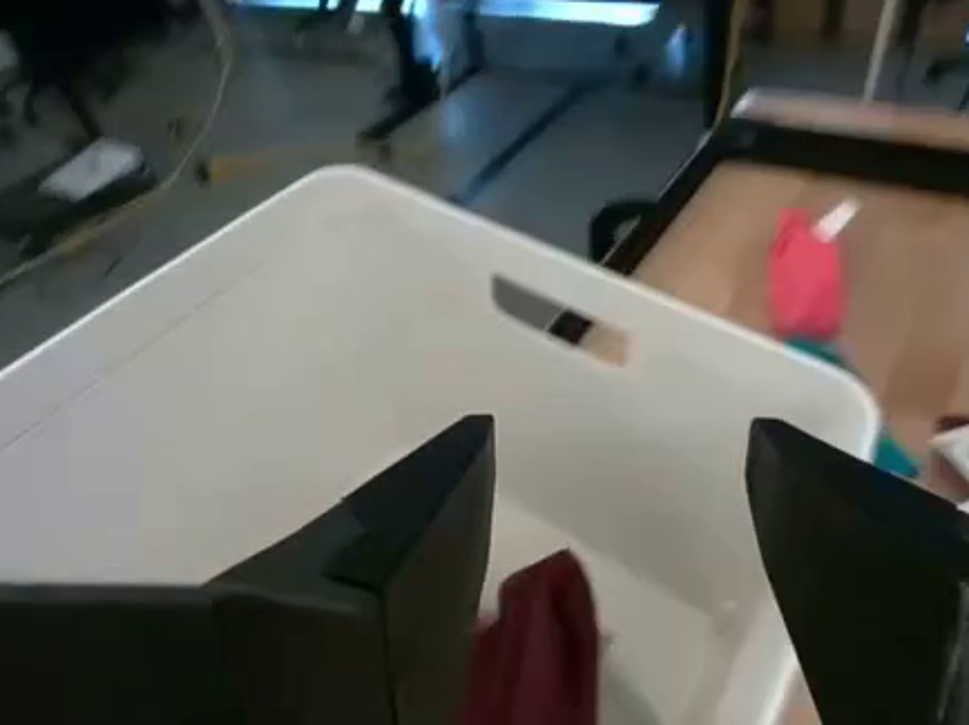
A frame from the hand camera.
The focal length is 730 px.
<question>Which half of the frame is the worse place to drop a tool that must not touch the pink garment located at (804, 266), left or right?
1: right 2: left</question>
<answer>1: right</answer>
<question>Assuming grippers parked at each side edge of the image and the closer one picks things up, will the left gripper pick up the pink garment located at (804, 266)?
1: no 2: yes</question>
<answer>1: no</answer>
